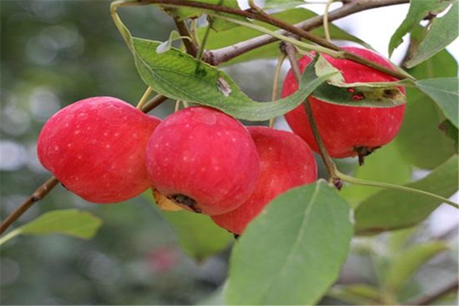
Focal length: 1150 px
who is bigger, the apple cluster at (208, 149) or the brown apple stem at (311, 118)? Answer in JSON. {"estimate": "apple cluster"}
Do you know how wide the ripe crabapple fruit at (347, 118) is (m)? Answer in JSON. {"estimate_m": 0.036}
